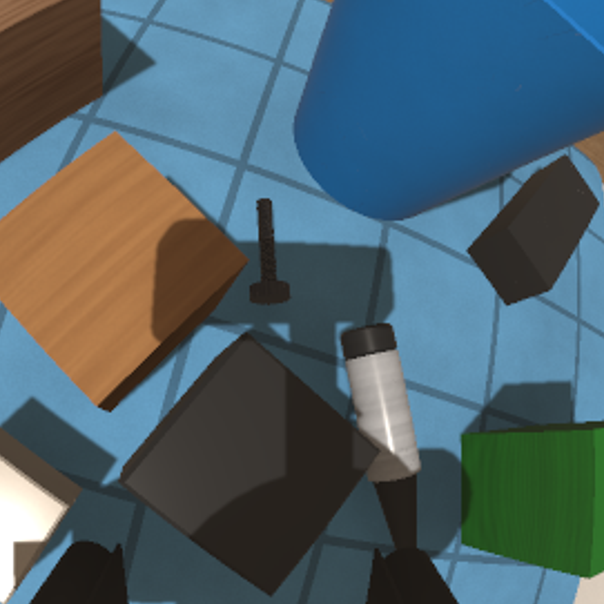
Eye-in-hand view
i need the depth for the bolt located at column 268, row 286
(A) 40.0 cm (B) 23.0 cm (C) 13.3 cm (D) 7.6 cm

(C) 13.3 cm

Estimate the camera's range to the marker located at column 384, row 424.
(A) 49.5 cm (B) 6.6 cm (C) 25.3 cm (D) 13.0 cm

(D) 13.0 cm

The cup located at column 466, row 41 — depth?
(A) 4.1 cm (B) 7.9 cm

(B) 7.9 cm

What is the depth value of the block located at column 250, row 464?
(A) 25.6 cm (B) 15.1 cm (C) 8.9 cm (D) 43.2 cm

(C) 8.9 cm

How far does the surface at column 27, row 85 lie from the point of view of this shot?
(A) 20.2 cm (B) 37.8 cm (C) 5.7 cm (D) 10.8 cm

(D) 10.8 cm

